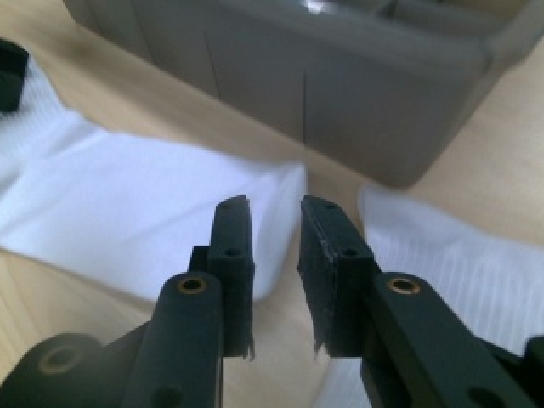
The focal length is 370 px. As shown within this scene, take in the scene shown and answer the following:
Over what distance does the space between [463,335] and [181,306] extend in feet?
0.145

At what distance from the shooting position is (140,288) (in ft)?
0.500

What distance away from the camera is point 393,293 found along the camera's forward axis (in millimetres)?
68

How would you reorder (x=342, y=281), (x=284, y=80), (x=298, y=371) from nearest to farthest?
(x=342, y=281) < (x=298, y=371) < (x=284, y=80)

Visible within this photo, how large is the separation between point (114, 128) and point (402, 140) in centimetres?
15.6

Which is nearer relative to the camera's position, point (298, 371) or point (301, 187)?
point (298, 371)

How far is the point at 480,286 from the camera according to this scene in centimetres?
15.0

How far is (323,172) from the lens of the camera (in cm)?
18.3

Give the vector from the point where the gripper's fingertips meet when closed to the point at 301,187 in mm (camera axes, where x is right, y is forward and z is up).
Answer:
(14, 63, 14)

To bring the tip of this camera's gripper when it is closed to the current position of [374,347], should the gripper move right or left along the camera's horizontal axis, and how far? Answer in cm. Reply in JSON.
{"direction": "right", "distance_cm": 2.0}

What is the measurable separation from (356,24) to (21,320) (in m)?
0.169

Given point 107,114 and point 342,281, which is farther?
point 107,114

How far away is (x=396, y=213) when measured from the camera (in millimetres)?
169

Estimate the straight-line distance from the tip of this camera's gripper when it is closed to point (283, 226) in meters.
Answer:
0.052

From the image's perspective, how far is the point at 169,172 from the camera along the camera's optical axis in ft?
0.615

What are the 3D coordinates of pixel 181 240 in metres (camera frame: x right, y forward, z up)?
(-0.041, 0.164, -0.017)

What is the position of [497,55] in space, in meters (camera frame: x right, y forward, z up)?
(0.062, 0.106, 0.041)

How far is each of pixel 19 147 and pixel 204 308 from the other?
0.202 metres

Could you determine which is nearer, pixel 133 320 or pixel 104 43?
pixel 133 320

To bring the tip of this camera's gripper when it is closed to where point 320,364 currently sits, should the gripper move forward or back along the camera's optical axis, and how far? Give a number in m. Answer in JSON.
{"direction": "forward", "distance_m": 0.022}

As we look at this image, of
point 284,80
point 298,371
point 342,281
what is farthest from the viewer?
point 284,80

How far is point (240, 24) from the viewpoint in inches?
6.05

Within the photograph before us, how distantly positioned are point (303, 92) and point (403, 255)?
8.1 cm

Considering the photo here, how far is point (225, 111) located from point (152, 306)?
0.383ft

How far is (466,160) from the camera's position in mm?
186

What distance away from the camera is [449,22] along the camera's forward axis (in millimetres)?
177

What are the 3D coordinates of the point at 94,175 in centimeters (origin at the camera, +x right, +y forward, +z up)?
(-9.4, 18.8, 1.5)
